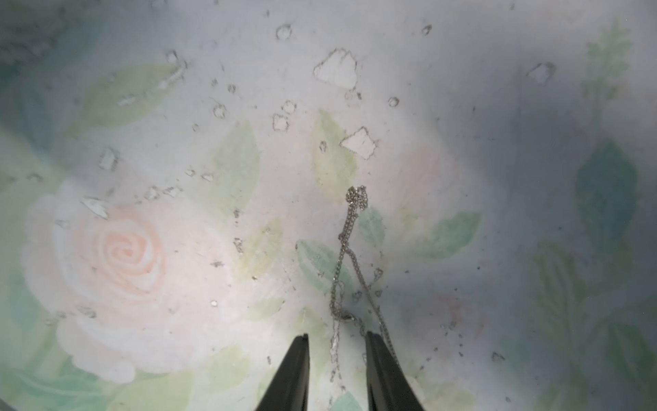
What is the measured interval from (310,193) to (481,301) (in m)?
0.10

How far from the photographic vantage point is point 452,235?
0.12m

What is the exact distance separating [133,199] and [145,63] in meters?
0.07

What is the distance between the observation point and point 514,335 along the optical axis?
12.2 centimetres

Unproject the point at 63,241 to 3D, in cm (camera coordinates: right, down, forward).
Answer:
(-14.6, 1.4, 12.5)

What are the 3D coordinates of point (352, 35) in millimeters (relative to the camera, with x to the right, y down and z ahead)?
(11, -83, 116)

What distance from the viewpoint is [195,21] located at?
0.384 feet

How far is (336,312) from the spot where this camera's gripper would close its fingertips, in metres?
0.03

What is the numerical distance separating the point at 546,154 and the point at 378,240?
9.3 centimetres

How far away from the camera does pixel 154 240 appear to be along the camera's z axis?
0.407 feet

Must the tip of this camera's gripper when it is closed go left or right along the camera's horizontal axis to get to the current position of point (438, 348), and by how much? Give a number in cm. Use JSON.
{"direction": "right", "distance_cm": 5.7}

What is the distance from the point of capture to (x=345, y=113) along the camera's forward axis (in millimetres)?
118

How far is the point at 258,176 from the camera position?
121 millimetres

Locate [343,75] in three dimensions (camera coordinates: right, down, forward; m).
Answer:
(0.006, -0.065, 0.117)

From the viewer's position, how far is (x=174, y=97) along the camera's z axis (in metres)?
0.12

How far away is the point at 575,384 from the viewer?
4.82 inches

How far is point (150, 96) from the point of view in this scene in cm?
12.0

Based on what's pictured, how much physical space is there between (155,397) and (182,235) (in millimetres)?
88

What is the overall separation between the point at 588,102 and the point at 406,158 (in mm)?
93

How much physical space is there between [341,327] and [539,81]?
6.08 inches

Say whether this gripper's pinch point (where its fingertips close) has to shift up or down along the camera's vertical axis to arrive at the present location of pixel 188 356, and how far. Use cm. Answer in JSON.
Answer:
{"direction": "down", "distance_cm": 2.3}

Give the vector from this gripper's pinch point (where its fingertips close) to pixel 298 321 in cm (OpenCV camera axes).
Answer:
(-1.8, 0.4, 2.9)
